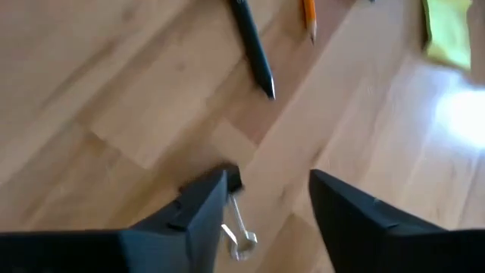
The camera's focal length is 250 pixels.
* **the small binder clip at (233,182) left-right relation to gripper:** left
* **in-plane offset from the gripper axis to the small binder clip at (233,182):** left 0.019 m, then down 0.022 m
